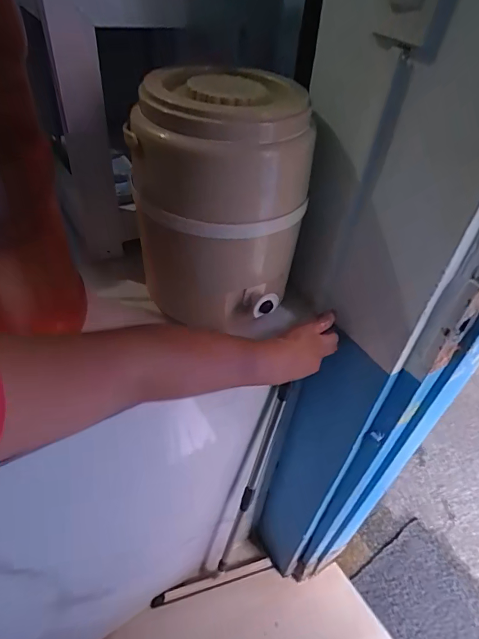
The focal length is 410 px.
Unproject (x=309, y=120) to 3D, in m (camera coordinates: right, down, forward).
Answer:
(0.077, -0.218, 0.449)

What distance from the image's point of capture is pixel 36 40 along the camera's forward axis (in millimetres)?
436

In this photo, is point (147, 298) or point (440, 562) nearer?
point (147, 298)

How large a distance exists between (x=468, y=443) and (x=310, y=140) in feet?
5.313

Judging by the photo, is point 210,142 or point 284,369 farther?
point 284,369

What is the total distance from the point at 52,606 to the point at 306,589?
0.689 metres

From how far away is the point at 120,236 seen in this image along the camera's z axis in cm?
75.7

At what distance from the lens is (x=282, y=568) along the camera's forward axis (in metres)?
1.094

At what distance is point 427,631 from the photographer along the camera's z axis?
1177mm

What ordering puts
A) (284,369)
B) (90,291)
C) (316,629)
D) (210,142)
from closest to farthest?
(210,142), (284,369), (90,291), (316,629)

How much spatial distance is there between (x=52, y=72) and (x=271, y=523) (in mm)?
1016

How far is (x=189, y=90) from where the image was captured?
1.360ft

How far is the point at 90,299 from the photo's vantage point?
1.946 feet

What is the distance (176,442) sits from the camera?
2.150ft

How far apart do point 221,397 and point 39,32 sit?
0.492 metres

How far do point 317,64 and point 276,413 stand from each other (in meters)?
0.504

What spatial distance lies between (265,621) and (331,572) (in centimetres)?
21.8

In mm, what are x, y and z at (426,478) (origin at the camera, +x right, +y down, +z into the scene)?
(700, 595, 1532)

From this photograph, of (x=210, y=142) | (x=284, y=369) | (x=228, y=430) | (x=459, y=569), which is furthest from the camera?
(x=459, y=569)

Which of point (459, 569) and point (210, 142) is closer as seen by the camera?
point (210, 142)

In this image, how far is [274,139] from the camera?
412 mm

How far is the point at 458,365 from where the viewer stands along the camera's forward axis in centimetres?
53.8

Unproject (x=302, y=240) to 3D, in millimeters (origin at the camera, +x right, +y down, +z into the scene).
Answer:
(89, -112, 579)
